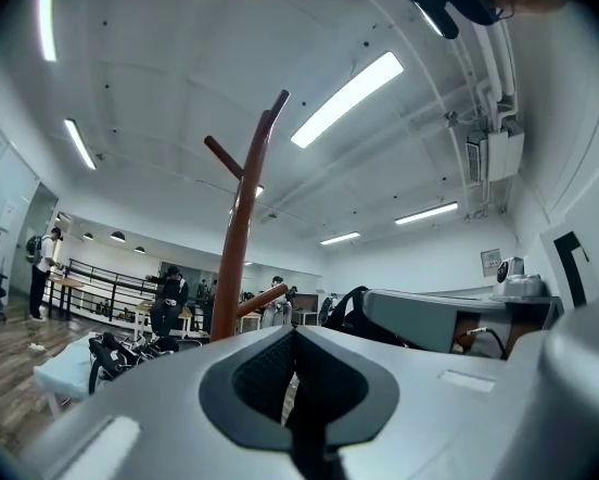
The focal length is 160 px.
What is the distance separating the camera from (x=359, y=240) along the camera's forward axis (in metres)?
5.24

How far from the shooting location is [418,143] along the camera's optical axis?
1.95 metres

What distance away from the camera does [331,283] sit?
5.61 metres

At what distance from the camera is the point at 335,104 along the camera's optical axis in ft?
3.76

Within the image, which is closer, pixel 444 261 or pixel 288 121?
pixel 288 121

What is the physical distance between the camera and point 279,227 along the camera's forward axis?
519.3 cm

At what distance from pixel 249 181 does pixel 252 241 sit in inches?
177.76

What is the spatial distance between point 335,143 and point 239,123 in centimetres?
152.2

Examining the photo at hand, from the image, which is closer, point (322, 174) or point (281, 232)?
point (322, 174)

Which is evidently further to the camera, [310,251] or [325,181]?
[310,251]

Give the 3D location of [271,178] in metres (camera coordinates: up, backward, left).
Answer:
(1.272, -3.253, 0.568)

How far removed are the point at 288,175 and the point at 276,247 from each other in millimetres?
2474

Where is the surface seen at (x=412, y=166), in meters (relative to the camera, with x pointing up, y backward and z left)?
(1.285, -2.398, -1.965)

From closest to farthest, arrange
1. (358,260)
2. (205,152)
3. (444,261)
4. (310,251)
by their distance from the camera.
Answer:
(205,152)
(444,261)
(358,260)
(310,251)

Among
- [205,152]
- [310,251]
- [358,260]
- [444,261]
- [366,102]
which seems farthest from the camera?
[310,251]

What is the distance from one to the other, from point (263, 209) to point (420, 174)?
3640 mm

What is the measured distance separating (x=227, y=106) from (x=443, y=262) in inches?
210.84

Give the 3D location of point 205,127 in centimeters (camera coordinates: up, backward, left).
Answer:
(183.5, -214.4, 150.6)

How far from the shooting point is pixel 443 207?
2.30 metres

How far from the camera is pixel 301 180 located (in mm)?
3235

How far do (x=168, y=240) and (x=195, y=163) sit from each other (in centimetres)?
185.2

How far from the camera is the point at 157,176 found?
3.03m

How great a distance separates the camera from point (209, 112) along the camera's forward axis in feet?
6.25
